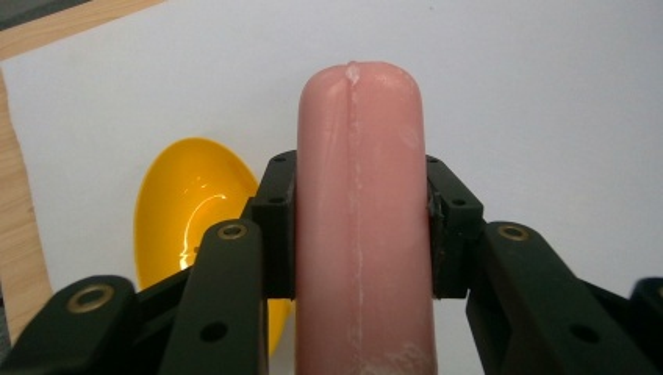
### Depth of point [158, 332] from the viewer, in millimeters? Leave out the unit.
63

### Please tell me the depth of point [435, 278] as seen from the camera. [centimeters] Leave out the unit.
8.4

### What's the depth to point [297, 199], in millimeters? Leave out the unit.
87

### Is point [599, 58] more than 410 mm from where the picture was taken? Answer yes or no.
no

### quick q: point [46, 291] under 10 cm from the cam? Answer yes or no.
no

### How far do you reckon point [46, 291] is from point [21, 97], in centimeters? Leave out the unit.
15.2

